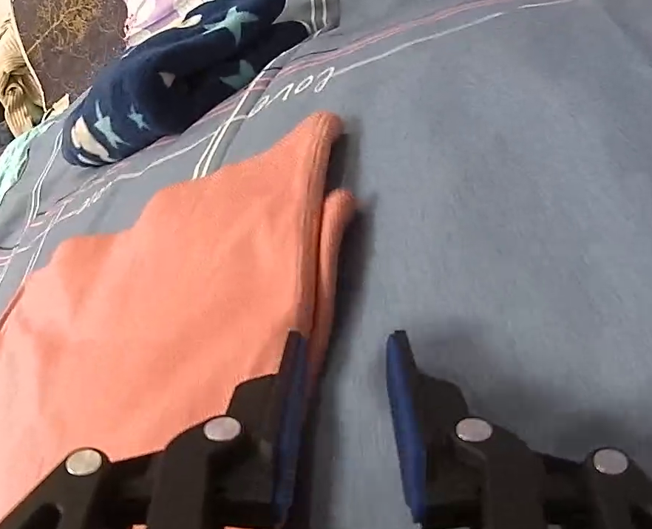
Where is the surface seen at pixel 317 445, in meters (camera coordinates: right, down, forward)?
(-0.003, 0.060, 0.140)

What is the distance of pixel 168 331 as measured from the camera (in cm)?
20.1

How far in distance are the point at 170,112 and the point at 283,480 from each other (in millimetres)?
350

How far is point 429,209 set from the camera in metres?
0.16

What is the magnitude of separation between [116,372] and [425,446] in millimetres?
184

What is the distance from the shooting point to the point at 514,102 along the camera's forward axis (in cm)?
16.3

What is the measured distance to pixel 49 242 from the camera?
44.1 centimetres

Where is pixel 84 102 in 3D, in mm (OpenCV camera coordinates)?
(-292, -187, 462)

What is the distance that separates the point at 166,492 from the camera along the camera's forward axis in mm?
68

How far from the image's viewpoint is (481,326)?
0.415ft

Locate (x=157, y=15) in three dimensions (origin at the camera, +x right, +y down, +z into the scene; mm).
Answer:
(-422, -599, 931)

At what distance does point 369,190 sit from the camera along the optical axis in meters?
0.19

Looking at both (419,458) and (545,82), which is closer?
(419,458)

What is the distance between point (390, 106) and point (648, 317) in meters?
0.16

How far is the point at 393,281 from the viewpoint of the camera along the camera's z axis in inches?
6.07

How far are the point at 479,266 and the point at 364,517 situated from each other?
8.6 centimetres

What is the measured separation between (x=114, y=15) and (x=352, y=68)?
1.10 meters

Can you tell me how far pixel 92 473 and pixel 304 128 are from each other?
19.2 centimetres

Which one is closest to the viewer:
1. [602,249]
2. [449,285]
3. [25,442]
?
[602,249]

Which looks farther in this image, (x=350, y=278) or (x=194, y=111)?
(x=194, y=111)

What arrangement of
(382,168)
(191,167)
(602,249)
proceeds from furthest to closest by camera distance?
1. (191,167)
2. (382,168)
3. (602,249)

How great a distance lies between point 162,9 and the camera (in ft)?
3.02

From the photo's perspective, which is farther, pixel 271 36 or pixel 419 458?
pixel 271 36
